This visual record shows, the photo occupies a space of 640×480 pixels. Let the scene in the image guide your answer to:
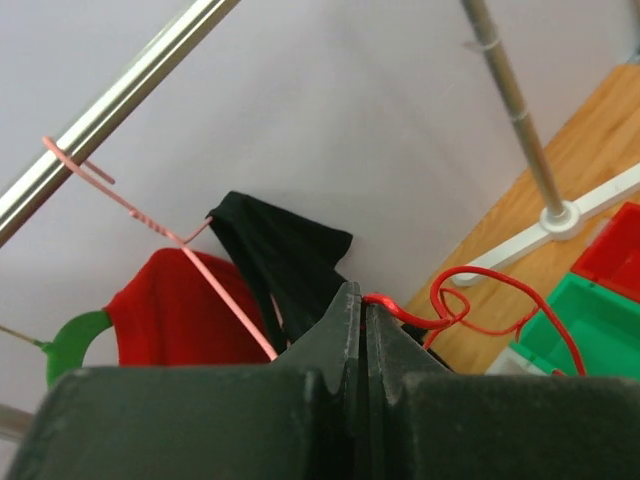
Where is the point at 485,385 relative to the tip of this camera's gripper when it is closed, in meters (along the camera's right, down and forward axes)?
(-0.003, -0.008, -0.115)

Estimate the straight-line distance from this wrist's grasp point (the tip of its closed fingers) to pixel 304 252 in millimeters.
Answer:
384

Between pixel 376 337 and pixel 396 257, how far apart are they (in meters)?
0.609

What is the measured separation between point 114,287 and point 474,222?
22.11 inches

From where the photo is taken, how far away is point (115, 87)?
27.2cm

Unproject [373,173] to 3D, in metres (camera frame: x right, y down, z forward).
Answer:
(0.078, -0.096, 0.620)

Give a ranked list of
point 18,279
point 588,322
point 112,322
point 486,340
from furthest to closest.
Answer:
point 486,340, point 588,322, point 18,279, point 112,322

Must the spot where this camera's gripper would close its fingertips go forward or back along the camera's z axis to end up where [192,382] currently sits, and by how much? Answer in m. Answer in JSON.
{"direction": "back", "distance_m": 0.113}

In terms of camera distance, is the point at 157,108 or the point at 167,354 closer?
the point at 167,354

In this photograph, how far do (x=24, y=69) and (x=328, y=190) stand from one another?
34.4 centimetres

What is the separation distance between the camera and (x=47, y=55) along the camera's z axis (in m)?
0.428

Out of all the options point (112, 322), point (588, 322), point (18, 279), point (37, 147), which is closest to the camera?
point (112, 322)

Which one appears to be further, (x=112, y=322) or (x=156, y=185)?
(x=156, y=185)

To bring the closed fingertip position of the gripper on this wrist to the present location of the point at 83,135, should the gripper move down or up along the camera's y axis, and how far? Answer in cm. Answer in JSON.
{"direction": "up", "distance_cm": 8.2}

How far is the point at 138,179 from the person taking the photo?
0.499 metres

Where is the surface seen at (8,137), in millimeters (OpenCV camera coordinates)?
(-293, -97, 440)

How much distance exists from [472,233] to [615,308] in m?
0.306

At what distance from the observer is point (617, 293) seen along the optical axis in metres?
0.450

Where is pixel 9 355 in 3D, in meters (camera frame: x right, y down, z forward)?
(-0.344, 0.129, 0.515)

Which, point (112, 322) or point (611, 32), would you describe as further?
point (611, 32)

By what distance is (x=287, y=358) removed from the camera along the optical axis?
86mm

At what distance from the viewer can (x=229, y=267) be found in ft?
1.832

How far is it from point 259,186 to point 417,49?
283mm

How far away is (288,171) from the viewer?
56.6cm

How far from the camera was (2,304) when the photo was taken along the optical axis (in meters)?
0.490

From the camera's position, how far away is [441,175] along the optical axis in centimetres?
67.2

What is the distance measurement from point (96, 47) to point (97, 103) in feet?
0.704
